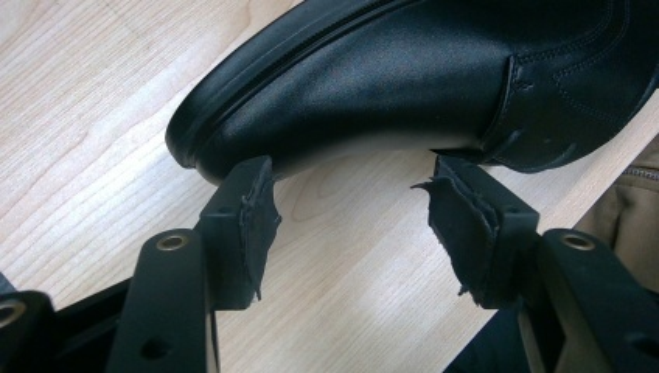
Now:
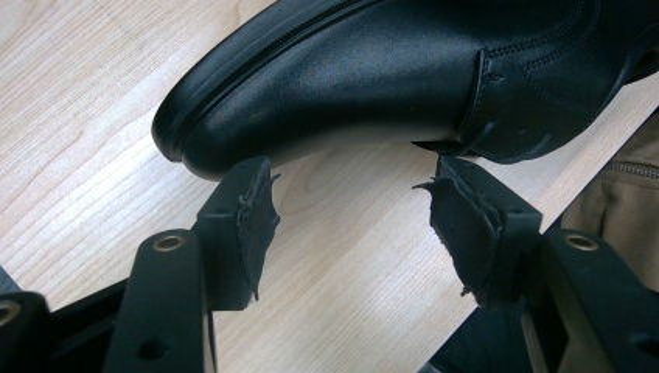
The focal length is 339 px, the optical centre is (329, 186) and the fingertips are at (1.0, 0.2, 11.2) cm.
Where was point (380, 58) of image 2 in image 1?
[406, 63]
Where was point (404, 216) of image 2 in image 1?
[418, 224]
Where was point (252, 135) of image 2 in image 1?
[271, 142]
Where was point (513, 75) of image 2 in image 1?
[543, 82]
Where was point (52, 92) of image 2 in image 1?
[55, 92]
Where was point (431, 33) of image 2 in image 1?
[460, 38]
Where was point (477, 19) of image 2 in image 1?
[509, 23]
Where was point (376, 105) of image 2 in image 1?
[402, 112]
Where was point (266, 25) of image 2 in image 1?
[291, 27]
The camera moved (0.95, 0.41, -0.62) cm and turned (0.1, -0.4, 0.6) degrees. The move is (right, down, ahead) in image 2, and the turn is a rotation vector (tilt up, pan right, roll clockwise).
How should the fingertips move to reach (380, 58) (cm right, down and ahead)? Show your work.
Match in image 1: (406, 63)
Lens distortion: small
Without the rotation = (406, 63) rotated by (-0.1, 0.4, -0.6) degrees = (407, 63)
Disparity in x = 407 − 380 = 27 px
Pixels from centre = 407 − 329 = 78 px
Depth = (focal length × move right − pixels from centre × move ahead) / disparity = (339 × 0.95 − 78 × (-0.62)) / 27 = (322.05 − (-48.36)) / 27 = 370.41 / 27 = 13.7 cm
Right of the camera = (x − centre x) × depth / focal length = (380 − 329) × 13.7 / 339 = 2.1 cm
Down from the camera = (y − centre y) × depth / focal length = (58 − 186) × 13.7 / 339 = -5.2 cm
Offset = (right, down, depth) − fingertips = (2.1, -5.2, 13.7) − (1.0, 0.2, 11.2) = (1.1, -5.4, 2.5) cm
Would closing now pinch that exact spot? no
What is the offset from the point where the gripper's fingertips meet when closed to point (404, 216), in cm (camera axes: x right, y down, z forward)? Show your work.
Match in image 1: (418, 224)
Lens distortion: small
Without the rotation = (418, 224) rotated by (-0.1, 0.4, -0.6) degrees = (421, 224)
Disparity in x = 421 − 404 = 17 px
Pixels from centre = 421 − 329 = 92 px
Depth = (focal length × move right − pixels from centre × move ahead) / disparity = (339 × 0.95 − 92 × (-0.62)) / 17 = (322.05 − (-57.04)) / 17 = 379.09 / 17 = 22.3 cm
Right of the camera = (x − centre x) × depth / focal length = (404 − 329) × 22.3 / 339 = 4.9 cm
Down from the camera = (y − centre y) × depth / focal length = (216 − 186) × 22.3 / 339 = 2.0 cm
Offset = (right, down, depth) − fingertips = (4.9, 2.0, 22.3) − (1.0, 0.2, 11.2) = (3.9, 1.8, 11.1) cm
Would closing now pinch that exact spot? no
